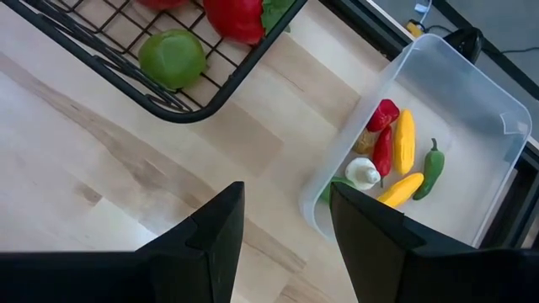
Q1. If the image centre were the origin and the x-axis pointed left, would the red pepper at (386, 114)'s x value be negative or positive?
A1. negative

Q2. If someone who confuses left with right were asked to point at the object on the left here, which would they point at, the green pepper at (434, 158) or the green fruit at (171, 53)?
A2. the green pepper

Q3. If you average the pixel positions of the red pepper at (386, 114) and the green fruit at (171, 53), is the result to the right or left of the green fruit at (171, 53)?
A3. right

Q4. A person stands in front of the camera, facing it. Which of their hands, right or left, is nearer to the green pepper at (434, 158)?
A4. left

